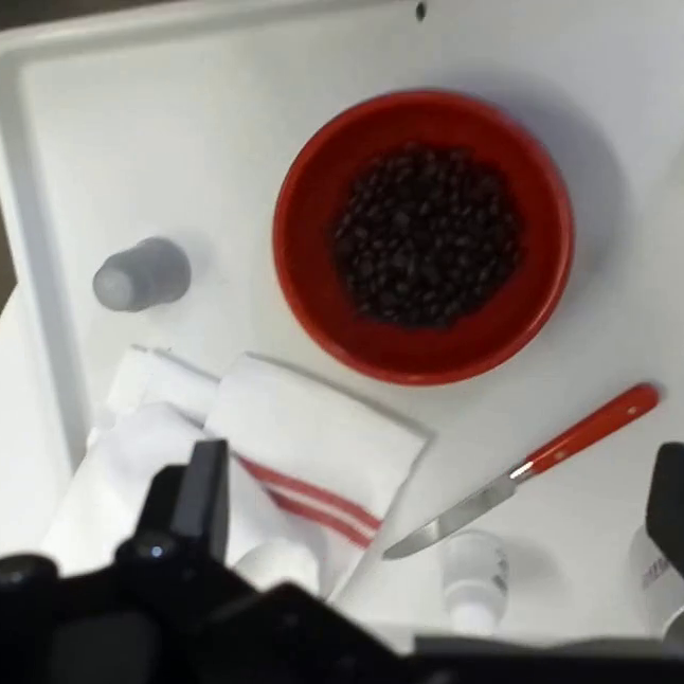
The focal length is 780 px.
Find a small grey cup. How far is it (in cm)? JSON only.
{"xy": [141, 274], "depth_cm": 48.2}
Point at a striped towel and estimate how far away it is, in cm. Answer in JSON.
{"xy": [310, 424], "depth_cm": 53.0}
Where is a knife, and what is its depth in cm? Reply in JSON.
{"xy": [525, 471], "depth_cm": 50.5}
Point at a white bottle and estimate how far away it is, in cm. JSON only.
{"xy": [474, 576], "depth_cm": 50.2}
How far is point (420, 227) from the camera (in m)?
0.463
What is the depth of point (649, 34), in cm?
41.5
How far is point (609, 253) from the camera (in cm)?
45.1
